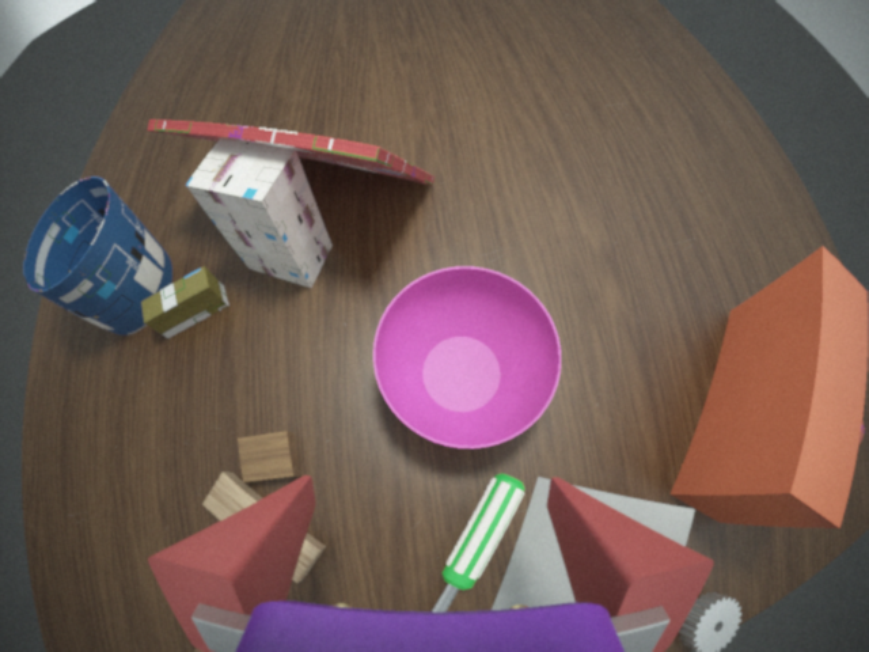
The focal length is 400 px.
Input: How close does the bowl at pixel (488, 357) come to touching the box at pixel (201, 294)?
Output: 13.1cm
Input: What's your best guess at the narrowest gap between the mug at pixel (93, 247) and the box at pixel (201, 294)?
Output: 0.8cm
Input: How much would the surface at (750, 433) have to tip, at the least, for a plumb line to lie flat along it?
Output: 0°
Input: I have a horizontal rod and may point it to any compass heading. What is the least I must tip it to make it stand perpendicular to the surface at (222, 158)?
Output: 90°
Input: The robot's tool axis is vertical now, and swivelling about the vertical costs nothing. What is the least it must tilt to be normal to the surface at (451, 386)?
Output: 0°
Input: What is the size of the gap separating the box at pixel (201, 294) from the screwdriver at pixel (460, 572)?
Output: 22.5cm
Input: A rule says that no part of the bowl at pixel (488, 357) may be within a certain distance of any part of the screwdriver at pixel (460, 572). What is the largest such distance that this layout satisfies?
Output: 2.6cm
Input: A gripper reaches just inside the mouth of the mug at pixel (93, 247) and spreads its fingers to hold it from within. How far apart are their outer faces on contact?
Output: 9.3cm
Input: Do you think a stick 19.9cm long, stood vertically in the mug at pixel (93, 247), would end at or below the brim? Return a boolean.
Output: False
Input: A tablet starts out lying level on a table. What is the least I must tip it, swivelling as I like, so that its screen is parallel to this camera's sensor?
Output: 20°
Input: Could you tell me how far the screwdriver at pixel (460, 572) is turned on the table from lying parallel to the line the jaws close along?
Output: 62°
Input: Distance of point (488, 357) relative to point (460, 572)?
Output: 13.9cm
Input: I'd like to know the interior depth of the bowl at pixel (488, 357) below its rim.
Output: 5.1cm
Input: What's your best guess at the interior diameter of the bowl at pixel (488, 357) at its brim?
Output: 10.1cm
